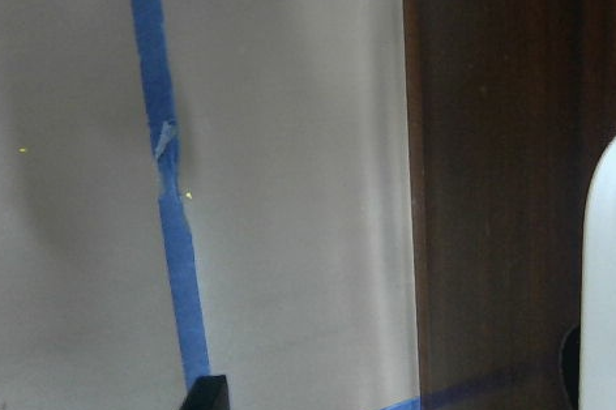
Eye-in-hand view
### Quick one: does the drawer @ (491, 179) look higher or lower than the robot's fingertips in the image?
higher

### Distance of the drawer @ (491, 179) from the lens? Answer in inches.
about 8.2 inches

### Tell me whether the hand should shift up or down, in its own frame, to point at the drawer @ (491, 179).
up

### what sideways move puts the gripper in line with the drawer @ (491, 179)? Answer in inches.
1.2 inches to the right

